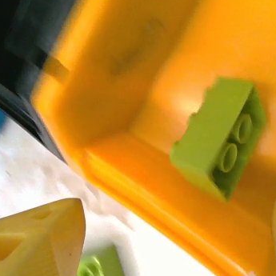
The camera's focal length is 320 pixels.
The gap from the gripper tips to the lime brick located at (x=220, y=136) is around 5 centimetres.
